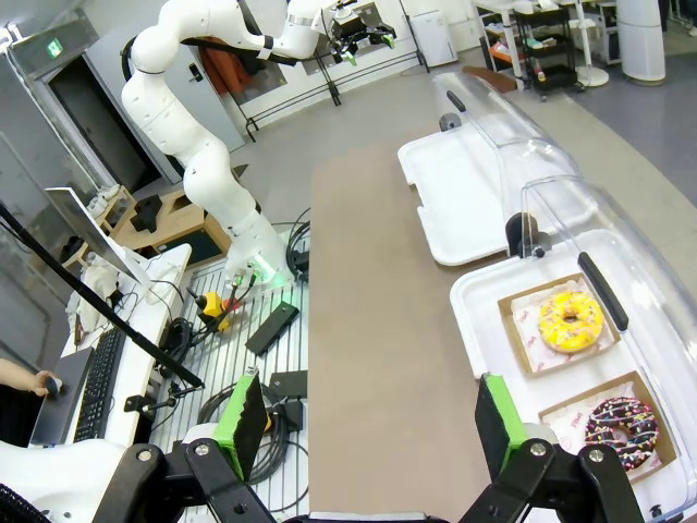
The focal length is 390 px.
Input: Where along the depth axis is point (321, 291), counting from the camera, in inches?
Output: ~29.8 inches
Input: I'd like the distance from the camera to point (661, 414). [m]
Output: ~0.332 metres
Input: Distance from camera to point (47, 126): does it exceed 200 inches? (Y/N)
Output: N
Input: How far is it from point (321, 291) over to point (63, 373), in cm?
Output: ~99.9 centimetres
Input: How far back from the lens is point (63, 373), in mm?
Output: ~1046 millimetres
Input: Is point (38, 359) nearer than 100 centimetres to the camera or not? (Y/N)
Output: N
